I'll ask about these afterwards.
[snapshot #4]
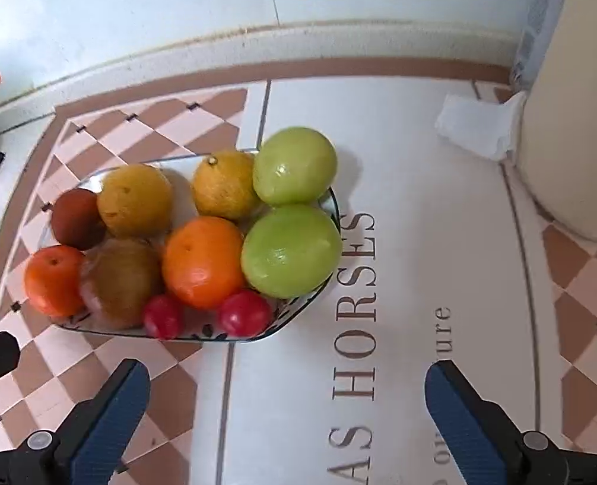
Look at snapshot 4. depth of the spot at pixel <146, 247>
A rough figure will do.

It's about 239 mm away.

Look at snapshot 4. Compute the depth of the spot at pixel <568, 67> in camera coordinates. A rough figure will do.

I'd estimate 181 mm.

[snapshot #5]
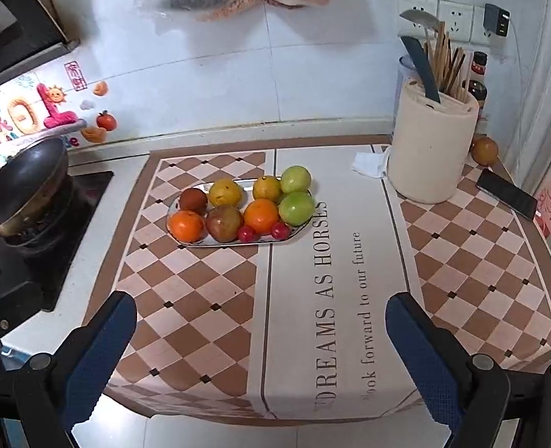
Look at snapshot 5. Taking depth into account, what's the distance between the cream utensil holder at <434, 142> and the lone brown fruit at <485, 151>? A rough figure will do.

Around 244 mm, point to point.

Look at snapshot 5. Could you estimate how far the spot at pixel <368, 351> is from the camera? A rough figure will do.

Around 414 mm.

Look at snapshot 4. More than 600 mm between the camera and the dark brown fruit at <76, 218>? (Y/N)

N.

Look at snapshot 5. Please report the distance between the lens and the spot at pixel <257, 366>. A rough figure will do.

The spot at pixel <257, 366> sits about 418 mm away.

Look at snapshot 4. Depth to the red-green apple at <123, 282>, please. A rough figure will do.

Its depth is about 219 mm.

